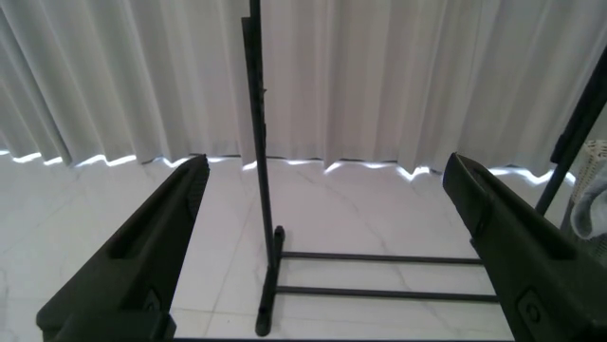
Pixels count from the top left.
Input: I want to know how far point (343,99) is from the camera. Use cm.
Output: approximately 142.8 centimetres
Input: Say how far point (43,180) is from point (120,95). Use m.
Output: approximately 0.567 metres
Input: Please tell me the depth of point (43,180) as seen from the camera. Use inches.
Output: approximately 57.2 inches
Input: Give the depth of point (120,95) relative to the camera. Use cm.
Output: approximately 141.0 centimetres
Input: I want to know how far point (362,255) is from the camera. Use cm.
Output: approximately 106.7 centimetres
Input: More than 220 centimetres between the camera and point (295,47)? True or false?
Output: false
